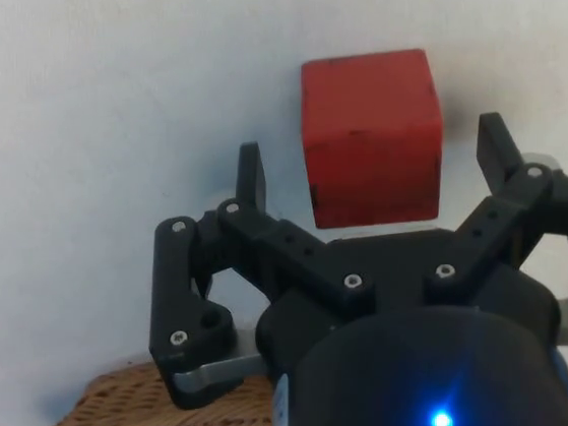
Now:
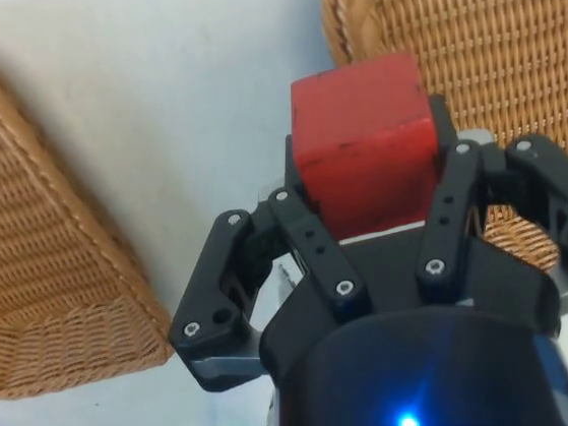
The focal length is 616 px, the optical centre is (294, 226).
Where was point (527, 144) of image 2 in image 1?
moved
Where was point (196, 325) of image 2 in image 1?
moved
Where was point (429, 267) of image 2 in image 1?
moved
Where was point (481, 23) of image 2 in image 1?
out of view
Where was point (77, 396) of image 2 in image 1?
out of view
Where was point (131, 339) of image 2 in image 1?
out of view
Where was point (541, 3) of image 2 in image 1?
out of view
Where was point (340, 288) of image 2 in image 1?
moved
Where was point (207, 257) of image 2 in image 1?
moved
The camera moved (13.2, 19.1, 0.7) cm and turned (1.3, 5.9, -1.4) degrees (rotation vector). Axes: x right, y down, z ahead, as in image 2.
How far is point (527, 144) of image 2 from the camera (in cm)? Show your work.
In image 1: it moved, so can't triangulate
Depth by eye: about 17.7 cm
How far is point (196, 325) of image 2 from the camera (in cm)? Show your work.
In image 1: it moved, so can't triangulate
Depth by eye: about 15.5 cm
